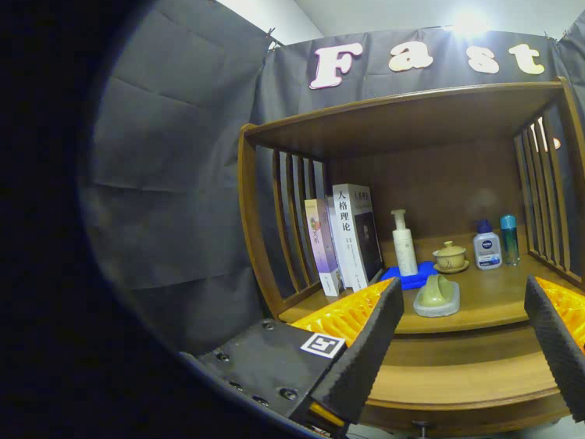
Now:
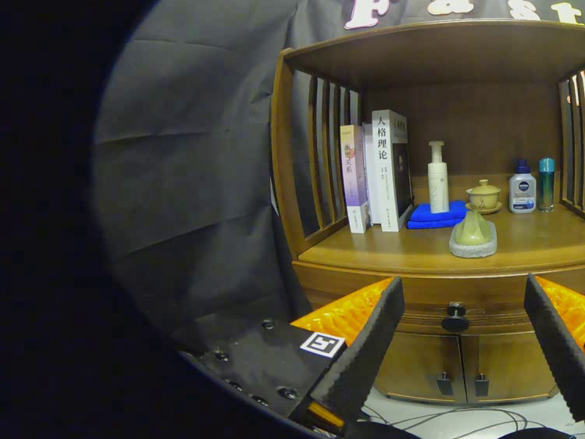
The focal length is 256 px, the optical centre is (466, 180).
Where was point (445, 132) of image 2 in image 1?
[408, 197]
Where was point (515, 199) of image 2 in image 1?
[480, 257]
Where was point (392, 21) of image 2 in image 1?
[354, 81]
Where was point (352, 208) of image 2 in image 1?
[324, 275]
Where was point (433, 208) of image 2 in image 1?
[402, 271]
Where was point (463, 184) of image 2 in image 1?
[430, 247]
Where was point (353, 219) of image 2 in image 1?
[326, 284]
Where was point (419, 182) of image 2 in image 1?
[387, 247]
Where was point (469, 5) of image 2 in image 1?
[429, 59]
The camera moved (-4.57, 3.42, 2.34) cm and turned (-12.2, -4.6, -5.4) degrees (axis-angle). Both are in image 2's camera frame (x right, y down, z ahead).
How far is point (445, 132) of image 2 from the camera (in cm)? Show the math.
Match in image 1: (408, 197)
Lens distortion: too large to triangulate
Depth ≈ 65.5 cm
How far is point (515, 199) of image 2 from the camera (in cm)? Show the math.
Match in image 1: (480, 257)
Lens distortion: too large to triangulate
Depth ≈ 58.0 cm
